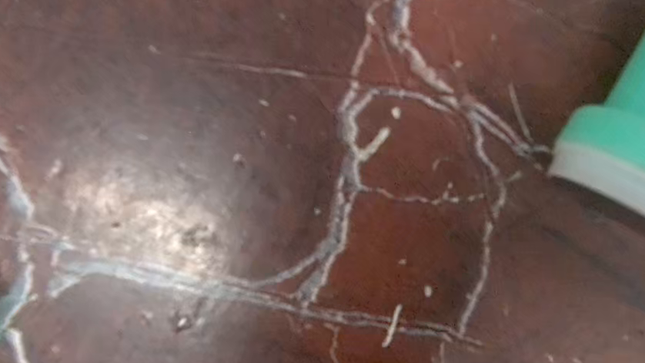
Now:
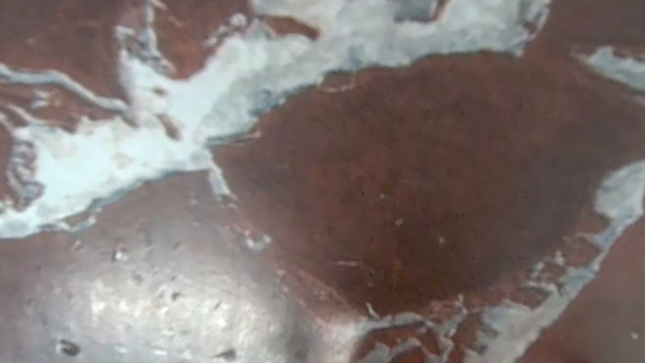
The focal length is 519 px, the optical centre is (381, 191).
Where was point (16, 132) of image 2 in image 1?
out of view
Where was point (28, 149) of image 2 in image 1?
out of view
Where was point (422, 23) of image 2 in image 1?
out of view
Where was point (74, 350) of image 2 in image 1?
out of view
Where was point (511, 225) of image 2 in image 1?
out of view
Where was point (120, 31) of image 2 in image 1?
out of view
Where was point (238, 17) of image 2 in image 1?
out of view
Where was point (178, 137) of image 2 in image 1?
out of view
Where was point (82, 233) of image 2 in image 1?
out of view
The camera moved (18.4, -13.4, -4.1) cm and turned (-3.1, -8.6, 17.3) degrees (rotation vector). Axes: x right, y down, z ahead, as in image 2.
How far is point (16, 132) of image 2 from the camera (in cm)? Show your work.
In image 1: out of view, so can't triangulate
Estimated depth ≈ 8.9 cm
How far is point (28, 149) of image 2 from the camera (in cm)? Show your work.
In image 1: out of view, so can't triangulate
Estimated depth ≈ 9.1 cm
